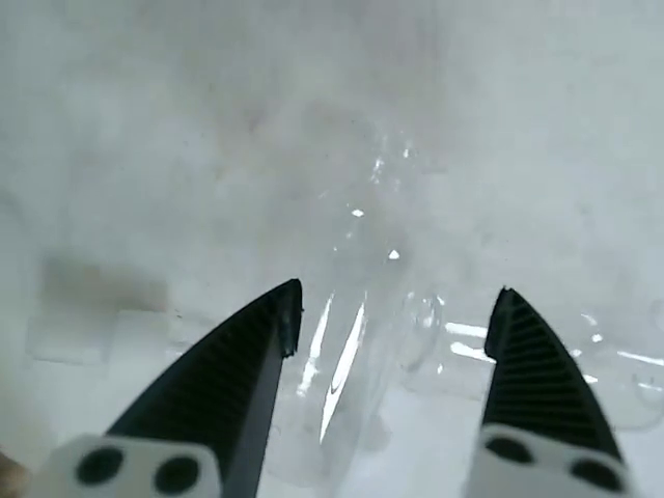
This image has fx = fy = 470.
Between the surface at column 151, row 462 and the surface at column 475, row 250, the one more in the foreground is the surface at column 151, row 462.
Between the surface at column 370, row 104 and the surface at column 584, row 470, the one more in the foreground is the surface at column 584, row 470.
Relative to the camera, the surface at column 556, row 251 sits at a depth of 0.187m.
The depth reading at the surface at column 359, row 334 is 0.187m.
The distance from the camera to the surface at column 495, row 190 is 0.178m.
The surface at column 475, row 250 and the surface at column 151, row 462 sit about 0.139m from each other.
